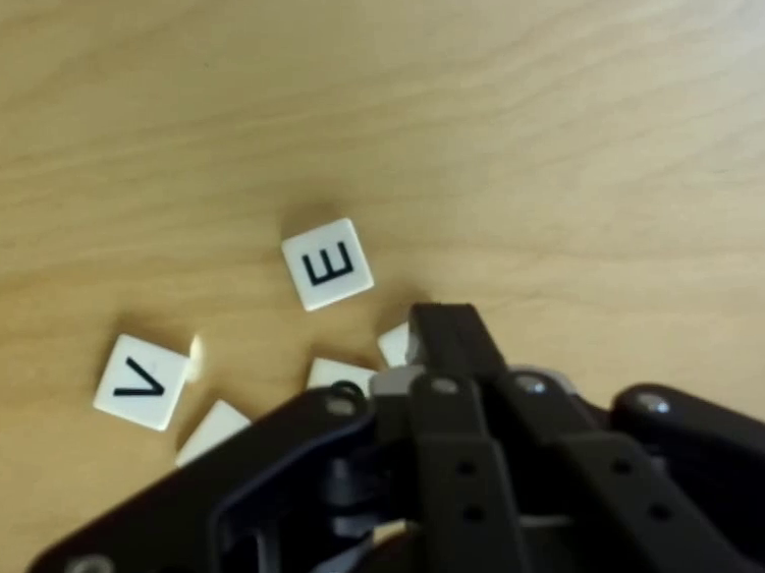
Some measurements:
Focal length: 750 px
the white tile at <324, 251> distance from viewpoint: 19 cm
